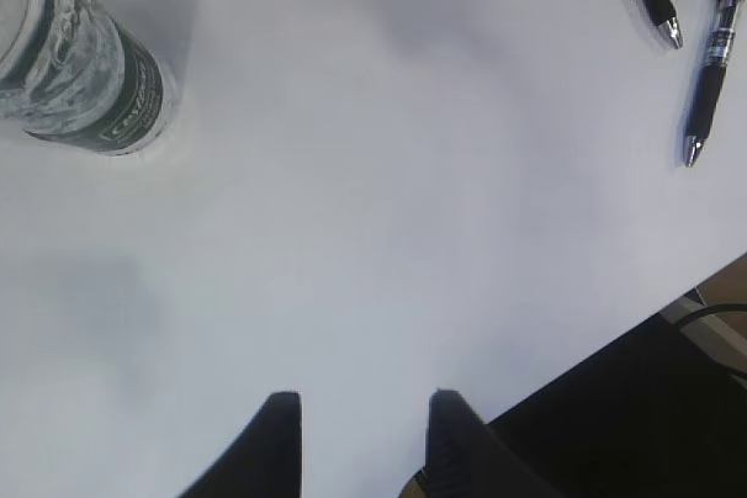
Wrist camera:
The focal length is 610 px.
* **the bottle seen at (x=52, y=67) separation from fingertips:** 6.9in
